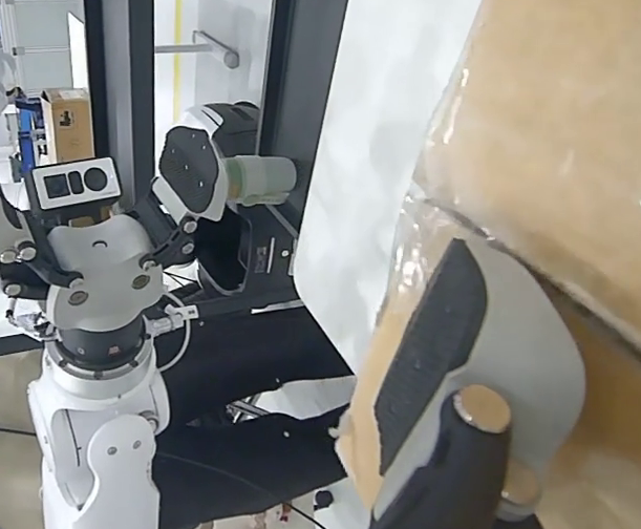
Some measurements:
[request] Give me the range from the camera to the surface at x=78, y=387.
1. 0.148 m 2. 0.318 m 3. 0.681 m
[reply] 2
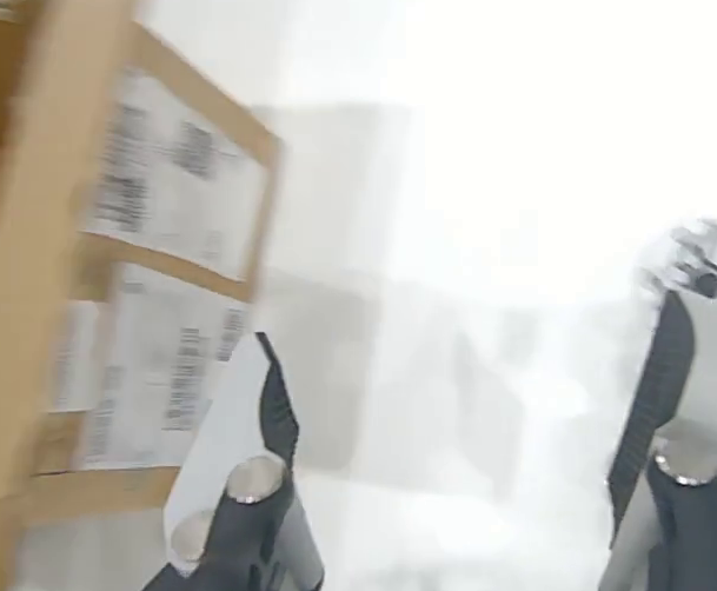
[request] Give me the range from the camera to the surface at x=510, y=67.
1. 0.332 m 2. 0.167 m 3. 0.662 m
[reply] 1
